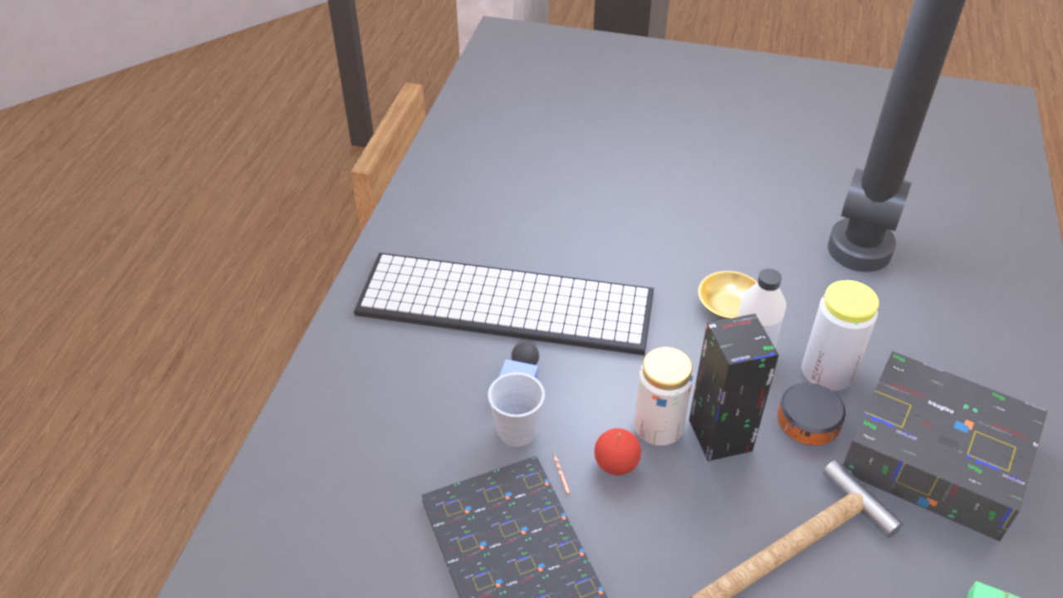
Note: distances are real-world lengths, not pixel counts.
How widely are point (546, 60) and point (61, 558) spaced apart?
144.8 cm

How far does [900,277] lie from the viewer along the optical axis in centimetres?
152.5

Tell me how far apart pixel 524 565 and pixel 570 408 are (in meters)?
0.253

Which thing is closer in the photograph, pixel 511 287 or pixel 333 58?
pixel 511 287

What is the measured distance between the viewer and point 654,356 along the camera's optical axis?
124.0cm

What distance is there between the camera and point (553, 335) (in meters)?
1.422

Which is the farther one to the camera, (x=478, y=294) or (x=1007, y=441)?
(x=478, y=294)

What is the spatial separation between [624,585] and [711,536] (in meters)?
0.130

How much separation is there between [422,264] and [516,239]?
6.50 inches

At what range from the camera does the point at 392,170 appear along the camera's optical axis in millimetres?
2350

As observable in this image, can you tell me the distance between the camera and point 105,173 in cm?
297.4

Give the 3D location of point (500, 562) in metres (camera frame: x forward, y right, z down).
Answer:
(1.168, -0.037, 0.313)

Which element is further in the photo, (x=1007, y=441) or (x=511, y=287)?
(x=511, y=287)

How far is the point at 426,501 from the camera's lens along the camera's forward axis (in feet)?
4.027

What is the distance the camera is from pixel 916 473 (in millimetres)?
1202

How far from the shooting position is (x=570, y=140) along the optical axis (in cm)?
177.2

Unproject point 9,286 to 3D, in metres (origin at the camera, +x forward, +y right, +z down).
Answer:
(2.634, -1.398, -0.032)
